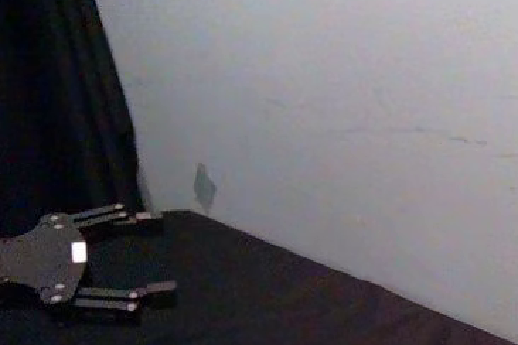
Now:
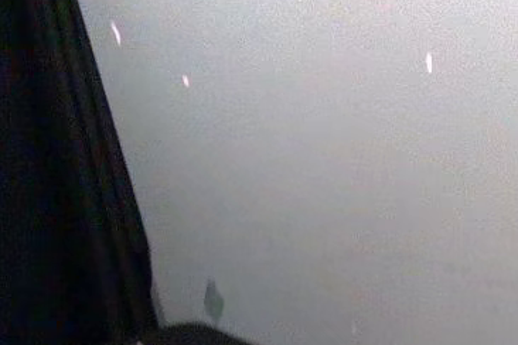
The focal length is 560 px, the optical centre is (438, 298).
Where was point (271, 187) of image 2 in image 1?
[265, 51]
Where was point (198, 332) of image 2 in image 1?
[188, 217]
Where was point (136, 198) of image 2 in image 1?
[118, 70]
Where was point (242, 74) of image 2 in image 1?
out of view
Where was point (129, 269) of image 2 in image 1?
[113, 149]
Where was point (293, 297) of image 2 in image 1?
[289, 178]
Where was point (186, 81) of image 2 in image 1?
out of view
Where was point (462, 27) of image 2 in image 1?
out of view
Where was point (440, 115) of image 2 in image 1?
out of view
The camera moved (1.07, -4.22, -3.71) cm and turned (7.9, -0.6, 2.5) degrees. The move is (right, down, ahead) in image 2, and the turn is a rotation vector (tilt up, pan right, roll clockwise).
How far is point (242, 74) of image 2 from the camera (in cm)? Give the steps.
In image 1: out of view, so can't triangulate
Depth ~ 65.3 cm
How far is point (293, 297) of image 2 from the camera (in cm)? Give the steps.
In image 1: (289, 178)
Lens distortion: small
Without the rotation = (289, 178) rotated by (-7.9, 0.6, -2.5) degrees = (295, 263)
Shift in y = 263 - 297 = -34 px
Pixels from centre = 263 - 298 = -35 px
Depth = (focal length * move down - pixels from centre * move ahead) / shift = (560 * (-4.22) - (-35) * (-3.71)) / (-34) = (-2363.2 - 129.85) / (-34) = -2493.05 / (-34) = 73.3 cm
